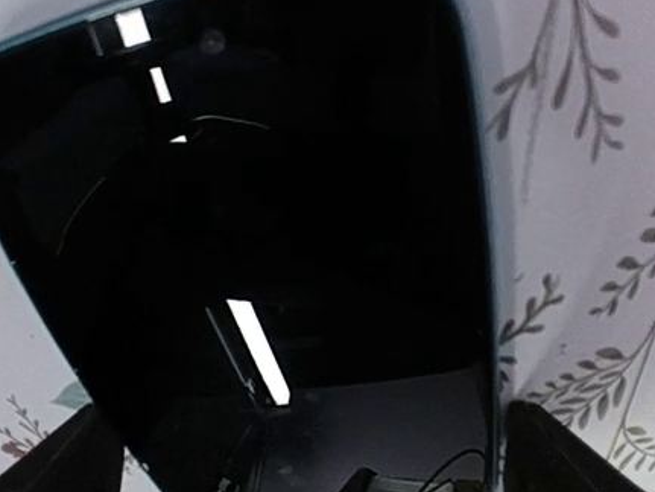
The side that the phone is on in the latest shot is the left.
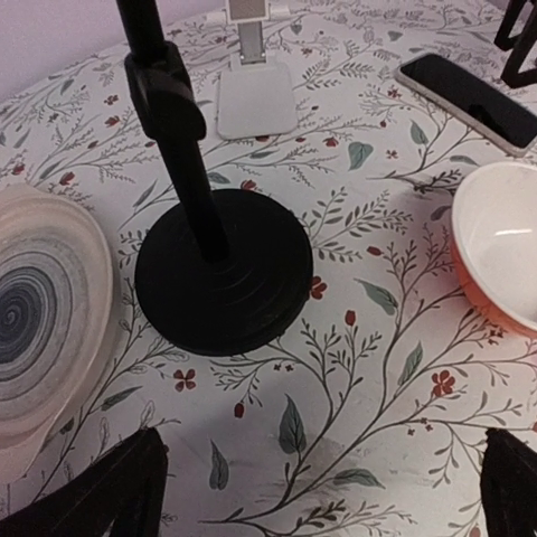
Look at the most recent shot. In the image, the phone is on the right.
